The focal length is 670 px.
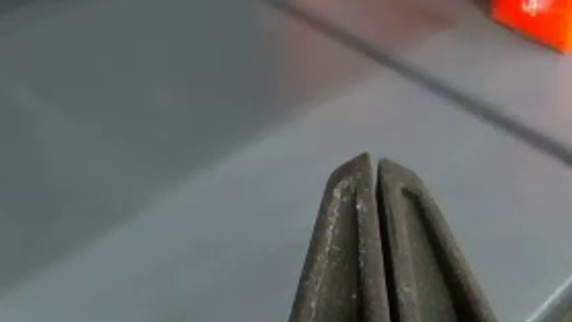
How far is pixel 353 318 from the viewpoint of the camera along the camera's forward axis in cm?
8.3

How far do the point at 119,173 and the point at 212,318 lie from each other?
3.00 inches

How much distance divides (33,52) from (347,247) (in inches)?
10.26

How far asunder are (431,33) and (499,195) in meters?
0.100

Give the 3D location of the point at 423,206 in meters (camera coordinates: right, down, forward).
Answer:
(0.020, 0.007, 0.098)

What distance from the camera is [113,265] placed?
8.60 inches

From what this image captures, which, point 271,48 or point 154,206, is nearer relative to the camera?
point 154,206

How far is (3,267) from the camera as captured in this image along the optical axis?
0.726 feet

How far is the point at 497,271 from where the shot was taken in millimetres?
204

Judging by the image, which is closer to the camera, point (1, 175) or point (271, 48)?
point (1, 175)

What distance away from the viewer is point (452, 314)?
0.270 ft

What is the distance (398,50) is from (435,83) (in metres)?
0.027

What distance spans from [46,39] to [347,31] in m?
0.137

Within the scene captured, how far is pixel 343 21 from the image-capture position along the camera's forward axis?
31.5 centimetres

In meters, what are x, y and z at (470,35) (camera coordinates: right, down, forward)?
(0.080, -0.054, 0.299)

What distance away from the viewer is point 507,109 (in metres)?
0.260

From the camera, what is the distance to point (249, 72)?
0.958 ft

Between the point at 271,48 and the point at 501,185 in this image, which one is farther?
the point at 271,48

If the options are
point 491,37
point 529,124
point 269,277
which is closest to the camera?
point 269,277

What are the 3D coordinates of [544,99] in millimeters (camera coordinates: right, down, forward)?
(100, -24, 262)

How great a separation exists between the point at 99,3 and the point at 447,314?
30.0 centimetres

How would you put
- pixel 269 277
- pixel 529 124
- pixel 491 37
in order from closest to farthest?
pixel 269 277 < pixel 529 124 < pixel 491 37

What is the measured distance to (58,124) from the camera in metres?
0.275
